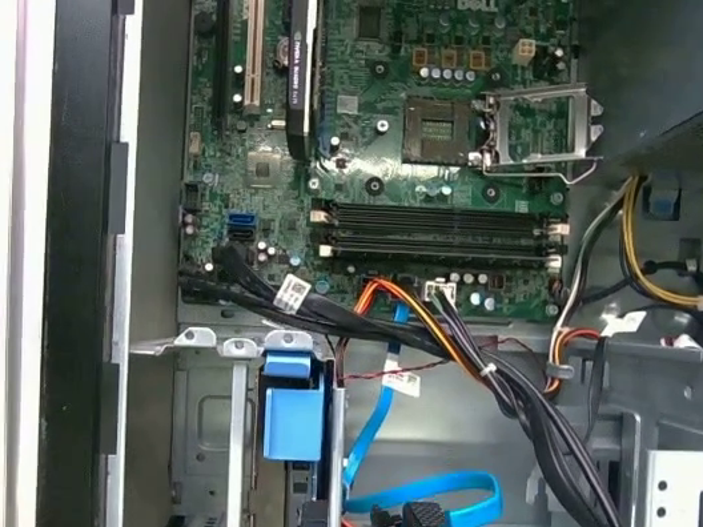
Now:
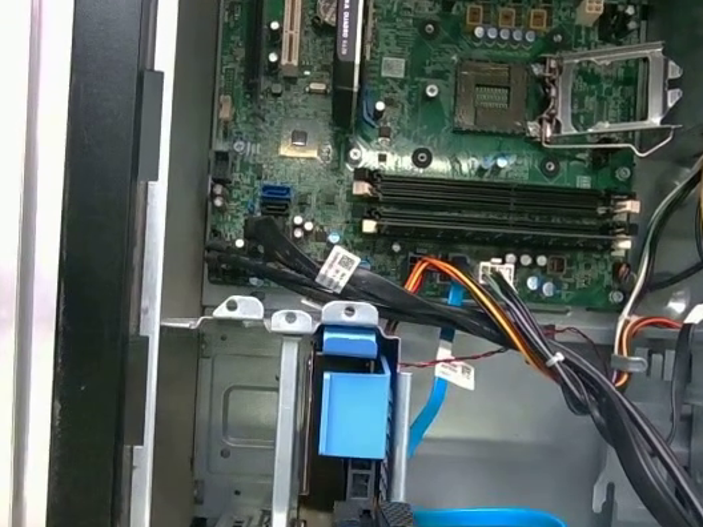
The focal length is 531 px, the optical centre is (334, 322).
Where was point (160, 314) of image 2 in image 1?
[129, 345]
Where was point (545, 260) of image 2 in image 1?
[486, 278]
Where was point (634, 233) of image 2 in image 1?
[564, 253]
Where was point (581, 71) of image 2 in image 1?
[517, 106]
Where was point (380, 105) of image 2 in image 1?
[335, 140]
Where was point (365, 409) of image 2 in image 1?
[303, 419]
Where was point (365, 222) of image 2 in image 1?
[321, 248]
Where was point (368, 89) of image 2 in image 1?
[324, 126]
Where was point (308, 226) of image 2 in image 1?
[271, 251]
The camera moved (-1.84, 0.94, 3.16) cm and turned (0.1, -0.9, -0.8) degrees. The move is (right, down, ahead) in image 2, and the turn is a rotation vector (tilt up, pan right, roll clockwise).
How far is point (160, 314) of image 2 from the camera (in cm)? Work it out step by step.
In image 1: (129, 345)
Lens distortion: small
Corrected for the turn = (129, 345) rotated by (-0.1, 0.9, 0.8) degrees = (138, 343)
Disparity in y = 343 - 314 = 29 px
Pixels from centre = 343 - 322 = 21 px
Depth = (focal length * move down - pixels from centre * move ahead) / disparity = (531 * 0.94 - 21 * 3.16) / 29 = (499.14 - 66.36) / 29 = 432.78 / 29 = 14.9 cm
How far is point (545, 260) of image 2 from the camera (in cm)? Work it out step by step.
In image 1: (486, 278)
Lens distortion: small
Corrected for the turn = (486, 278) rotated by (-0.1, 0.9, 0.8) degrees = (496, 281)
Disparity in x = 496 - 545 = -49 px
Pixels from centre = 496 - 334 = 162 px
Depth = (focal length * move right - pixels from centre * move ahead) / disparity = (531 * (-1.84) - 162 * 3.16) / (-49) = (-977.04 - 511.92) / (-49) = -1488.96 / (-49) = 30.4 cm
